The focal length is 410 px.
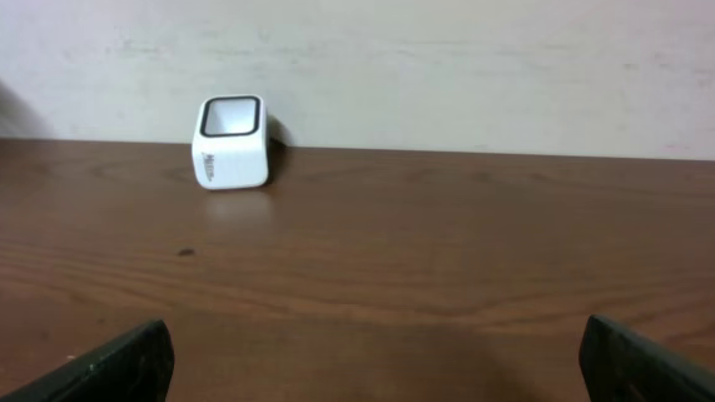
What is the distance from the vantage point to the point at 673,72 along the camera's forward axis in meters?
0.505

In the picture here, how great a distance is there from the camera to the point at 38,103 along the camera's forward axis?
656mm

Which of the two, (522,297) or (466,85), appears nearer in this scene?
(522,297)

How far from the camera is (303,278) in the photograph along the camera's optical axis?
36.7 cm

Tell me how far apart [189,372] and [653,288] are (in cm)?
37.9

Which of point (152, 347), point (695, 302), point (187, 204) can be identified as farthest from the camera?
point (187, 204)

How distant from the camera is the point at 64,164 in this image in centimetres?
59.4

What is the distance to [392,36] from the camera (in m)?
0.533

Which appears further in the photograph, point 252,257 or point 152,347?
point 252,257

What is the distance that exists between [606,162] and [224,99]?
1.744ft

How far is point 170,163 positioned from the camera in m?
0.588

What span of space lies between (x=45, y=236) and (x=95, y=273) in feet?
0.359

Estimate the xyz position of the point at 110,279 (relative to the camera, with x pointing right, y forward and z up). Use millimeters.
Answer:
(-223, 372, -72)

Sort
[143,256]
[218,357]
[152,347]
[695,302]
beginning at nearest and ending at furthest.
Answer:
[152,347], [218,357], [695,302], [143,256]

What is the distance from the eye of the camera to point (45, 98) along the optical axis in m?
0.650

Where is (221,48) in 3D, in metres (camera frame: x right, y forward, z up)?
(-0.189, 0.571, 0.212)

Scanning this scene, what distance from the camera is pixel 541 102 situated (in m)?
0.547

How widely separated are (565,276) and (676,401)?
12.76 inches

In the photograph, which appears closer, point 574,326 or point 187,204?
point 574,326

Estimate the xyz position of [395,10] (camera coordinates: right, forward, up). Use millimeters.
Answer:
(48, 517, 242)

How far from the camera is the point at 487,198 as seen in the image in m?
0.480

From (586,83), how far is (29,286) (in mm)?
659

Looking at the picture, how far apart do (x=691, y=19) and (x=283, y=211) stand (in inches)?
21.19
